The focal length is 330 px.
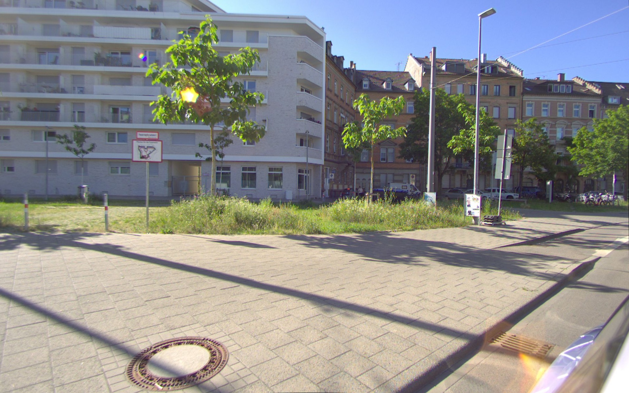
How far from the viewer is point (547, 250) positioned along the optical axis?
26.9 feet

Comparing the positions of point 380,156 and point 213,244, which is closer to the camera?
point 213,244

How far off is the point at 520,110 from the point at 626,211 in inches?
1252

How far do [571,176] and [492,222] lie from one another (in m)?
49.7

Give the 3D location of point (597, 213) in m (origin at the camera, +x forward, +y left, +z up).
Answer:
(21.22, -18.72, -1.29)

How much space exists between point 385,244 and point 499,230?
234 inches

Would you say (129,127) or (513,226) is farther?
(129,127)

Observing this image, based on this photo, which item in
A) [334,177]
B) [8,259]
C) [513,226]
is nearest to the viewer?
[8,259]

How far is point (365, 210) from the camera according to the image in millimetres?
12412

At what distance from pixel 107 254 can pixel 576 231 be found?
15995mm

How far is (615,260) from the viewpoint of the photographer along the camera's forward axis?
7.52m

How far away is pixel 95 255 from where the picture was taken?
5774mm

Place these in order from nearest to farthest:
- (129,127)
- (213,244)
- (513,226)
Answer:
(213,244), (513,226), (129,127)

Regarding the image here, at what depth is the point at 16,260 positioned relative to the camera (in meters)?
5.34

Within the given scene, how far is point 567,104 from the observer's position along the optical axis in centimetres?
5113

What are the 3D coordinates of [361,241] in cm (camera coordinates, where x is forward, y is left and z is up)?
(815, -129, -118)

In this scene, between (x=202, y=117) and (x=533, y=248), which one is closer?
(x=533, y=248)

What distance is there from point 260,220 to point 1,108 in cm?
3916

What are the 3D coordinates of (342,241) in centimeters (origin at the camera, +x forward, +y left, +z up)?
(800, -80, -117)

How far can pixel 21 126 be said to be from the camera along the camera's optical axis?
33.3 metres

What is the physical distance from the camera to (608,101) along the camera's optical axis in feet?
167

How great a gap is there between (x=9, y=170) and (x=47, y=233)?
37249 millimetres

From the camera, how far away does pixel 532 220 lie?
1576 centimetres
